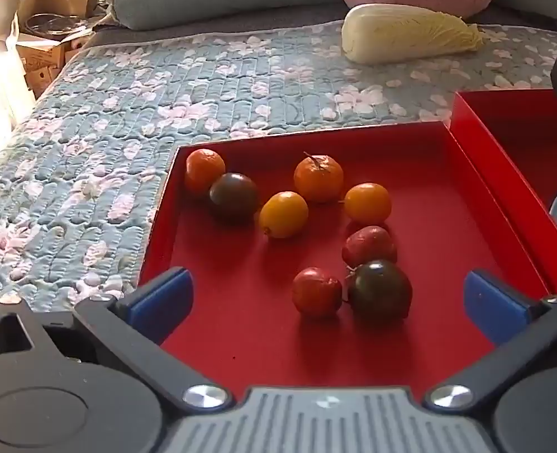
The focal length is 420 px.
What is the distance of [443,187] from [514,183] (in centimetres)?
8.8

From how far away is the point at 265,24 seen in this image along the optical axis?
683 millimetres

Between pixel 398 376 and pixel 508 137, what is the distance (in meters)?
0.251

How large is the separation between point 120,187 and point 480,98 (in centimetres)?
33.5

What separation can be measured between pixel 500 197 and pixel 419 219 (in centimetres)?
6.6

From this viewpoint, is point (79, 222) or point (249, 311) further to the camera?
point (79, 222)

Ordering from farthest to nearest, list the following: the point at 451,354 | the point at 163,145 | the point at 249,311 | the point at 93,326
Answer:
the point at 163,145
the point at 249,311
the point at 451,354
the point at 93,326

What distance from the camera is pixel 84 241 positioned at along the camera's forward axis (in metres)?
0.324

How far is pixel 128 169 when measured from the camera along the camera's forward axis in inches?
15.59

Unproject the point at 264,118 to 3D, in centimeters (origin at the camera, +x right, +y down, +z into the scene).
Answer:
(-1.6, -11.6, 44.3)

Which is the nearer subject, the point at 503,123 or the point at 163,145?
the point at 503,123

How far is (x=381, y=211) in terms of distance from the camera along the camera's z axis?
0.978ft

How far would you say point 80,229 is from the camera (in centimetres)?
33.7

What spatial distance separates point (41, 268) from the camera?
305mm

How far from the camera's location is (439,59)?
0.514m

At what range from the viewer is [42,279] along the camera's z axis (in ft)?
0.974

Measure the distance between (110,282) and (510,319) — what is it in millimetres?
270

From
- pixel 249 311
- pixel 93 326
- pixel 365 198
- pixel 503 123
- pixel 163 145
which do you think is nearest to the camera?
pixel 93 326

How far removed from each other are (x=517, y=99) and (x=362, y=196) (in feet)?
0.569

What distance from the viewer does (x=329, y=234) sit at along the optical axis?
0.307m

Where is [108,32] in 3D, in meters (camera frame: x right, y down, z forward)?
(-0.358, -0.378, 0.733)

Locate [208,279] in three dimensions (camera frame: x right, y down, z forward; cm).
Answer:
(-4.9, 3.8, 28.9)

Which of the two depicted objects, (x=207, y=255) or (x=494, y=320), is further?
(x=207, y=255)
